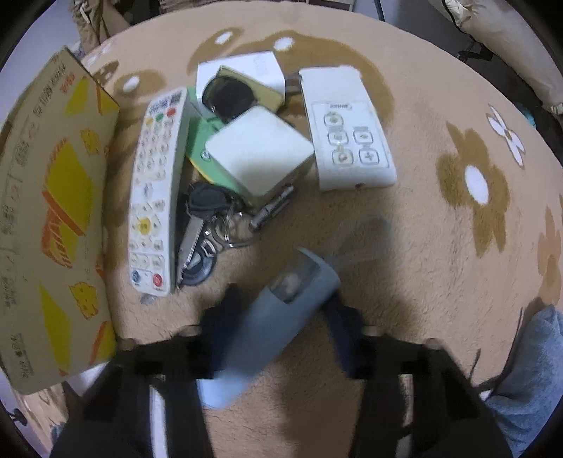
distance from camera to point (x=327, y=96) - 13 cm
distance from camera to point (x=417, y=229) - 12 cm
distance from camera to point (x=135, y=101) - 15 cm
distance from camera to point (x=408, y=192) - 12 cm
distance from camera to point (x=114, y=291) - 13 cm
